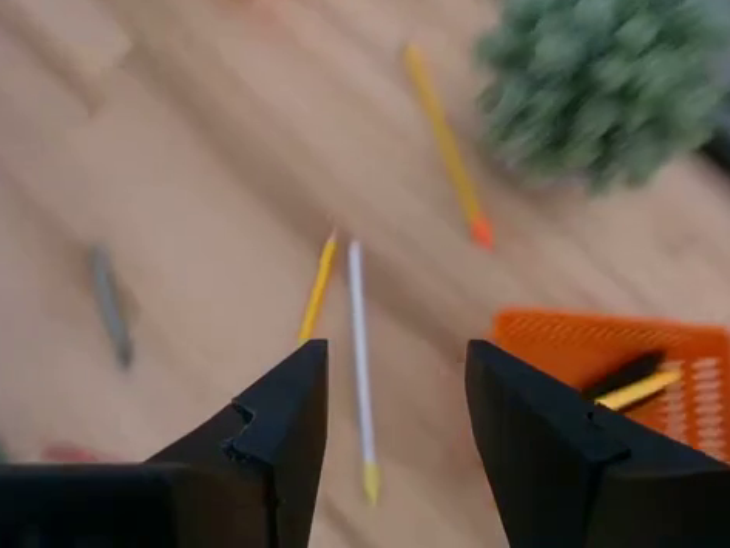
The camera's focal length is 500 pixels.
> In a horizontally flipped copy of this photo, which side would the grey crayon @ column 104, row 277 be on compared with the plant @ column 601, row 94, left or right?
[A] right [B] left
[A] right
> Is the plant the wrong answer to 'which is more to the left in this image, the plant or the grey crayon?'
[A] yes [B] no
[A] yes
